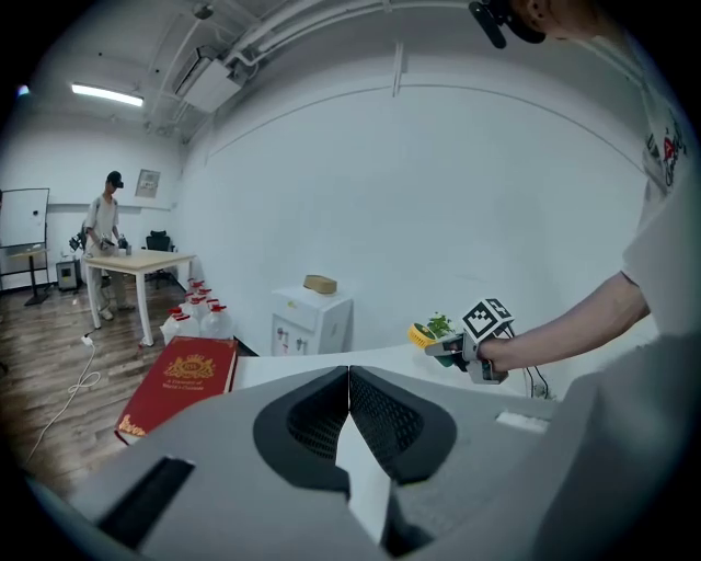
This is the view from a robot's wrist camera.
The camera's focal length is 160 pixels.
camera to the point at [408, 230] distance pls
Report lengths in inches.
29.3 inches.
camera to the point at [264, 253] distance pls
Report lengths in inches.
45.7 inches.
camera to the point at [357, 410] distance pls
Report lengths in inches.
3.6 inches.
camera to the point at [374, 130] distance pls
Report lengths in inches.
29.8 inches.
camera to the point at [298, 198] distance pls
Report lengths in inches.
39.2 inches.
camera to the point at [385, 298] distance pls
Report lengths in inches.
32.1 inches.
